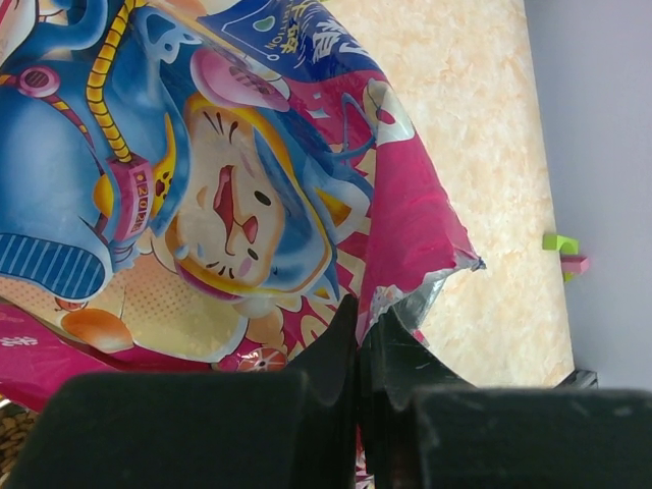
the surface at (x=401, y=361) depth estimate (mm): 86
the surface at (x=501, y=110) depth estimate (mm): 654
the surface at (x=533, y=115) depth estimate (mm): 705
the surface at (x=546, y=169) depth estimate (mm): 727
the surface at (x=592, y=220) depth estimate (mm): 753
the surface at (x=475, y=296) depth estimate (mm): 607
